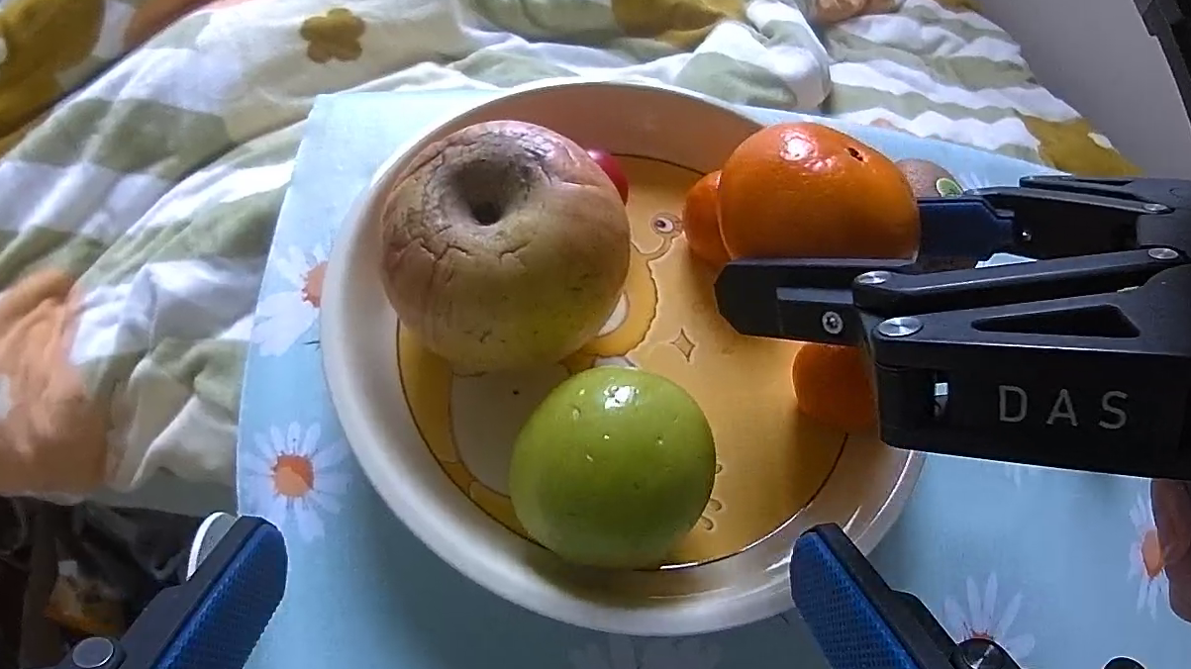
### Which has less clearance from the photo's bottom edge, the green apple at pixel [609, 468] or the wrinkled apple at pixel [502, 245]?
The green apple.

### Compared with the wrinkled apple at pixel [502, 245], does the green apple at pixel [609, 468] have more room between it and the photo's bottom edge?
No.

